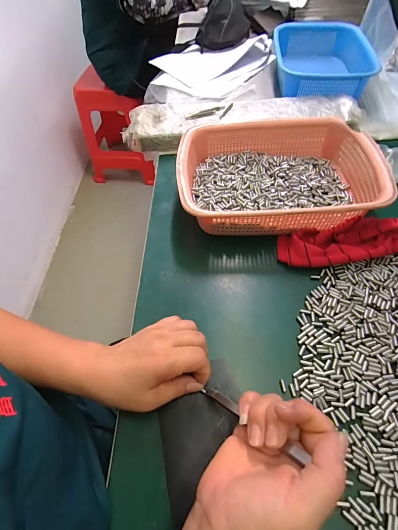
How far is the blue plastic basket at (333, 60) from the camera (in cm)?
69.5
